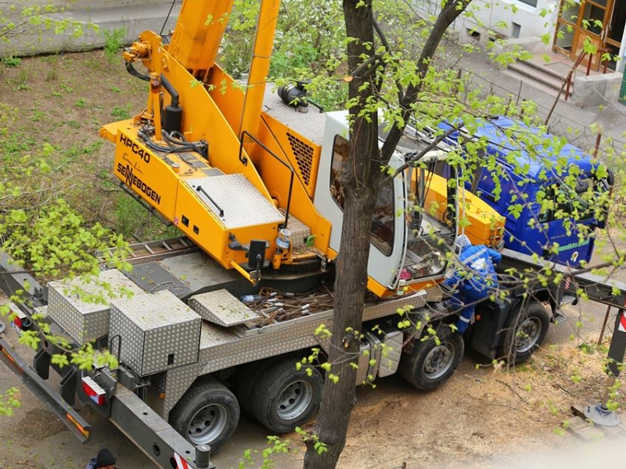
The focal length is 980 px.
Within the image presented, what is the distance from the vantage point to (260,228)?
1082 centimetres

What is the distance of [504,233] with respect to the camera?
13298 millimetres

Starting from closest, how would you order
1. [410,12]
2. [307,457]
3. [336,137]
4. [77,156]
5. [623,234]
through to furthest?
[623,234]
[307,457]
[336,137]
[77,156]
[410,12]

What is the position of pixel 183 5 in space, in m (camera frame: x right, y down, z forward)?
(-1.56, -2.77, 11.84)

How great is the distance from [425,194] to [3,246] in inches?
198

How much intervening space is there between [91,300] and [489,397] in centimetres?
658

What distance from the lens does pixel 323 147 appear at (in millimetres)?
11078

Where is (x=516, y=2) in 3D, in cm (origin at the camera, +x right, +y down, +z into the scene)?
(517, -591, 2491)

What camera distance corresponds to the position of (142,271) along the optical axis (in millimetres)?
11073

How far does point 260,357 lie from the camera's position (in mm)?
10652

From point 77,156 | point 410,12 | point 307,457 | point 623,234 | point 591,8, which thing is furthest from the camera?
point 591,8

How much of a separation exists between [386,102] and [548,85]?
1606 cm

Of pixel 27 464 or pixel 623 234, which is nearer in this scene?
pixel 623 234

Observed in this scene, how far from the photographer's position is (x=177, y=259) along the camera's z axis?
1140 centimetres

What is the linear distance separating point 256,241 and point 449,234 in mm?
2403

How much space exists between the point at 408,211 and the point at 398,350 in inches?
86.6

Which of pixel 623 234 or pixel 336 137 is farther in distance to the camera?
pixel 336 137

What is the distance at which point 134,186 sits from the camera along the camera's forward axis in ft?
40.0

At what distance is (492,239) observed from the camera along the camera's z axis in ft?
42.1

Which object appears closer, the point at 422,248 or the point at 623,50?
the point at 422,248

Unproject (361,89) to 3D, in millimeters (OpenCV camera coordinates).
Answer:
(396, -1195, 8060)

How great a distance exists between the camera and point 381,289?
10996 millimetres

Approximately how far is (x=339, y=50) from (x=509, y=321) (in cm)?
702
